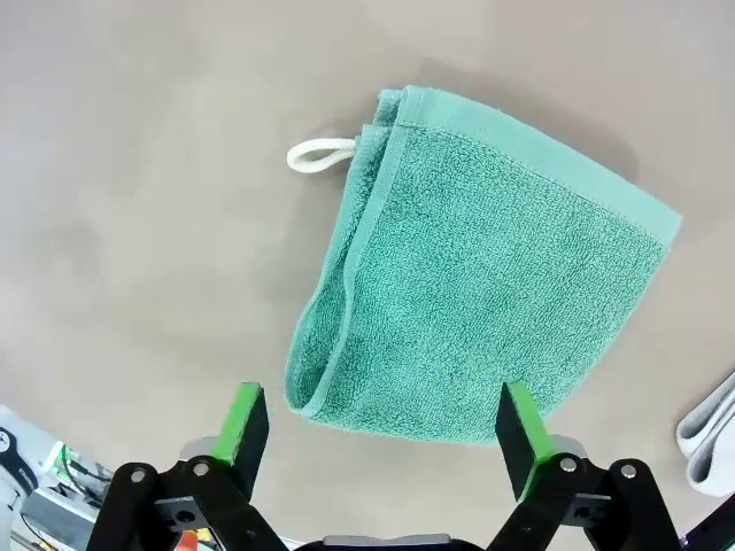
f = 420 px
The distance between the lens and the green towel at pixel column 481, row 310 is 201 mm.
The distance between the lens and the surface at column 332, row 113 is 190 mm.
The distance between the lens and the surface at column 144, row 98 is 187 mm.
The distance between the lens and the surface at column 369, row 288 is 201 mm.
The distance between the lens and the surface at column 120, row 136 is 197 mm.
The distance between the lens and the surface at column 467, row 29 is 167 mm.
